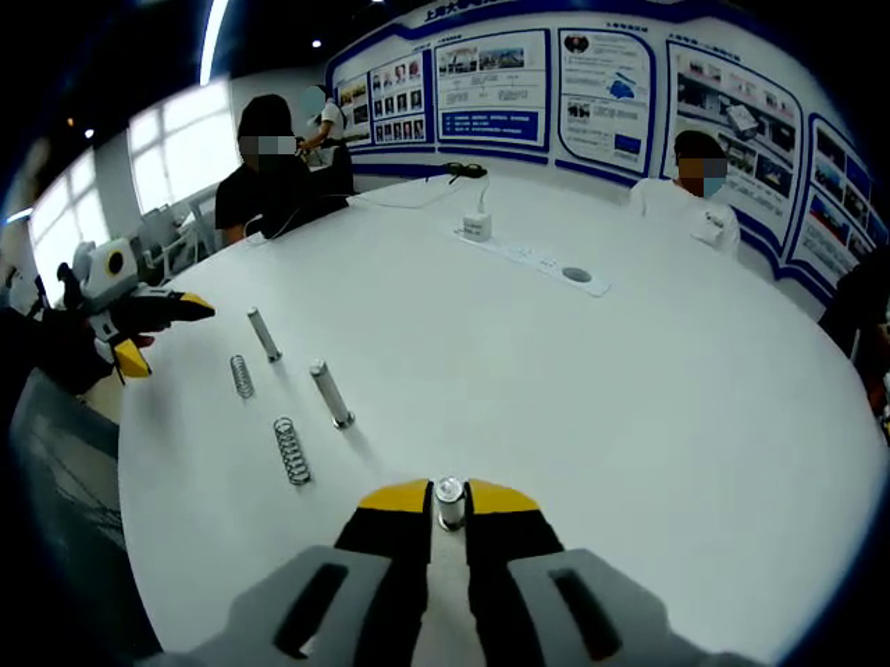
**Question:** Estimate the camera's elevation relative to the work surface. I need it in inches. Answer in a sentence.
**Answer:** The lens's height over the work surface is 6.8 in.

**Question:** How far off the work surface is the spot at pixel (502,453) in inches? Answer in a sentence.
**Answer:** The spot at pixel (502,453) is 0.0 in above the work surface.

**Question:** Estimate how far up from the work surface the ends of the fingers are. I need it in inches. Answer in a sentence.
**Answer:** To bring its tips level with the work surface, the hand must descend 1.7 in.

